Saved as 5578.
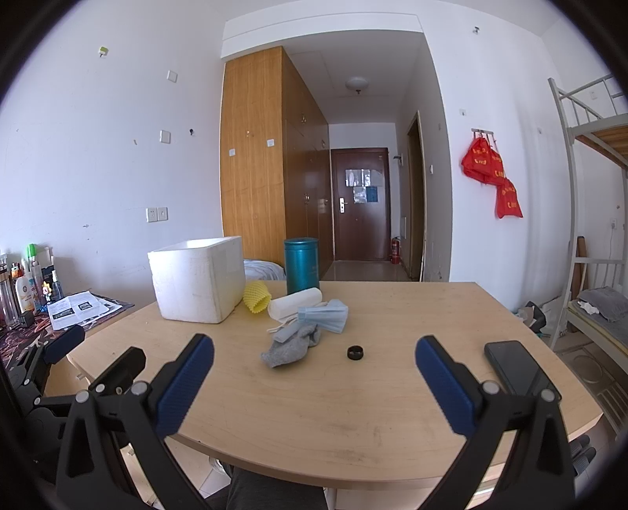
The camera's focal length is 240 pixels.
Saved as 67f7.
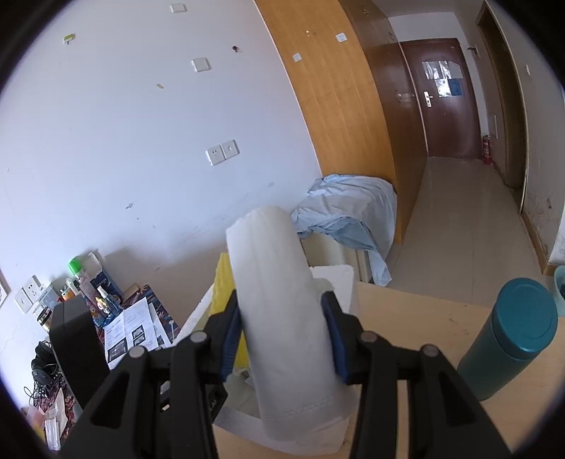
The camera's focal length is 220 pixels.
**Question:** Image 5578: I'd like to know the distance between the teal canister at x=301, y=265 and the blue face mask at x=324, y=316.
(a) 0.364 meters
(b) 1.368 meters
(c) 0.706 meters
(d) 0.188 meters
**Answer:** d

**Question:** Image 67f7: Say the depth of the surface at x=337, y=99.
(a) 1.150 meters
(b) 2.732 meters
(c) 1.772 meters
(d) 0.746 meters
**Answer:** a

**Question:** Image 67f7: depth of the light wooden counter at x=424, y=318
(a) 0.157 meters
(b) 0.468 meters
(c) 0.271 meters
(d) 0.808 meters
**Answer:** c

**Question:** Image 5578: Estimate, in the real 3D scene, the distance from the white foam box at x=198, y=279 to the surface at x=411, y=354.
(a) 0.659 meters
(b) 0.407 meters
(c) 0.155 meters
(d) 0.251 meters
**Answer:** b

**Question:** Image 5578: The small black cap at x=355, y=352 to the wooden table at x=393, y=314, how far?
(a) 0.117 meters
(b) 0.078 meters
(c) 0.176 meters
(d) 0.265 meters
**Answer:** c

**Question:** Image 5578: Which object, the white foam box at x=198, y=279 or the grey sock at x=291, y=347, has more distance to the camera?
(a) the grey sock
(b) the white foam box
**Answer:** b

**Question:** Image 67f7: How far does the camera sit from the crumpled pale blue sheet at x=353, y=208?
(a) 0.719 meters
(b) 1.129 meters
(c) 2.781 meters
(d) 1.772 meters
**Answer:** b

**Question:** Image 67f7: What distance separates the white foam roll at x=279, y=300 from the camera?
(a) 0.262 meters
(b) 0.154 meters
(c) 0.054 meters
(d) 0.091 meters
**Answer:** d

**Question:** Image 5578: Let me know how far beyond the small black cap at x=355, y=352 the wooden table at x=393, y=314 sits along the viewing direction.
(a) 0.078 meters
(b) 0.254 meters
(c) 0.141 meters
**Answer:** c

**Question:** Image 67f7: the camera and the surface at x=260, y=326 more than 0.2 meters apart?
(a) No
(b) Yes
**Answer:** a

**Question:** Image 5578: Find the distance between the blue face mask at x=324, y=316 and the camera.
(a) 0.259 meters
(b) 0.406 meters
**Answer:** b

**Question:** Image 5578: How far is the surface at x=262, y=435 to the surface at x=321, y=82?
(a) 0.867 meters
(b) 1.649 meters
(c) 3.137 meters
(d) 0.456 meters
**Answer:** c

